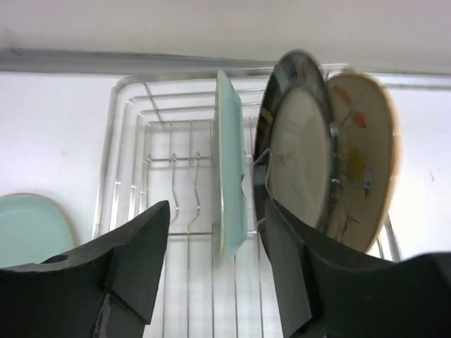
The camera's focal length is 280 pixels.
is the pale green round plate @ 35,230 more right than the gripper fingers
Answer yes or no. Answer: no
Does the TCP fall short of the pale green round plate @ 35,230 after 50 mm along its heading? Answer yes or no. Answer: yes
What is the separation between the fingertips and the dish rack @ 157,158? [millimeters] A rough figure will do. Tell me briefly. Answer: The Euclidean distance from the gripper fingertips to the dish rack @ 157,158 is 307 mm.
